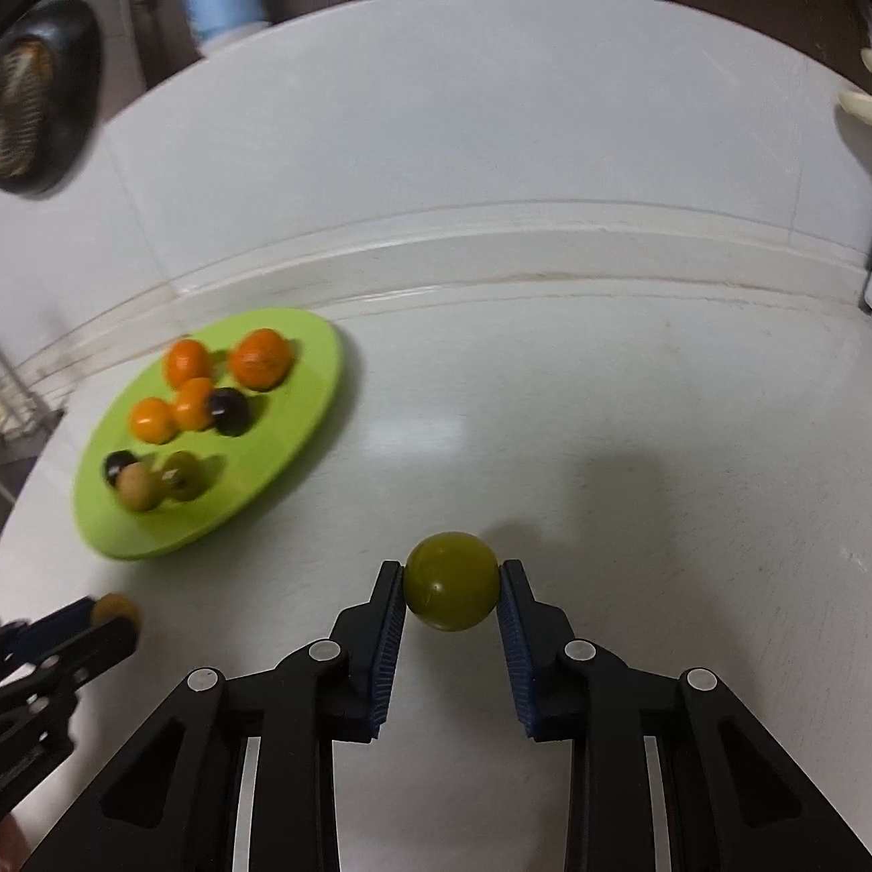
The real width of the green fruit at pixel 450,573 is roughly 2.6 centimetres.
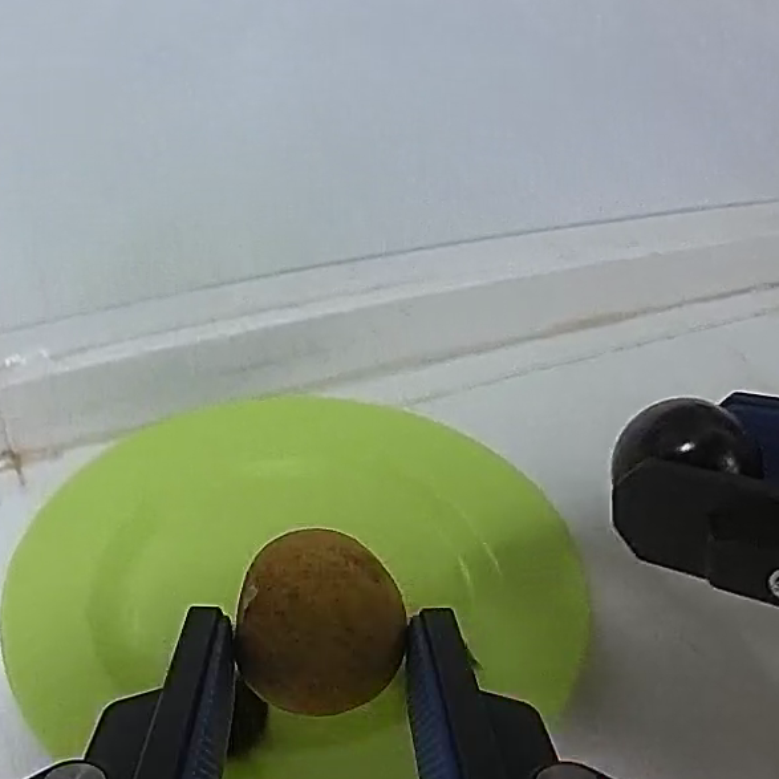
The real width of the small brown round fruit at pixel 324,623 is roughly 2.5 centimetres.
